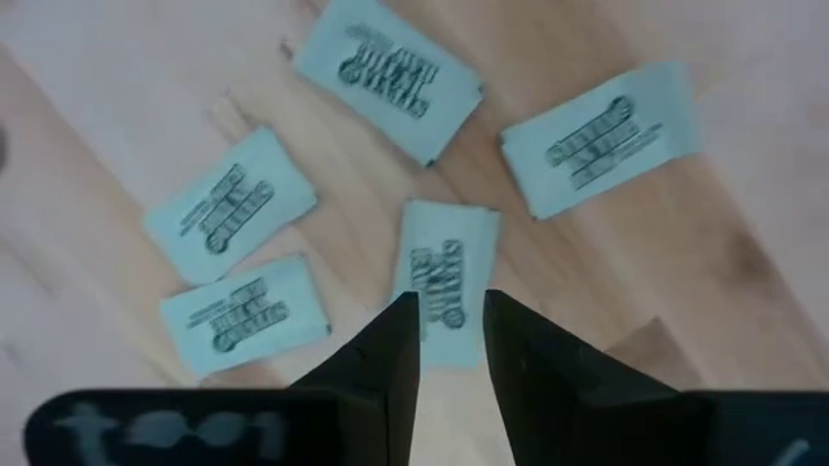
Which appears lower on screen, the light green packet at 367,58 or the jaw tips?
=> the jaw tips
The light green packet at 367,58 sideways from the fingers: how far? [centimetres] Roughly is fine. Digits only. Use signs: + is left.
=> 3
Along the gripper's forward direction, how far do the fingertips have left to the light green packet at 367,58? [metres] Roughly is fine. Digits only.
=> 0.06
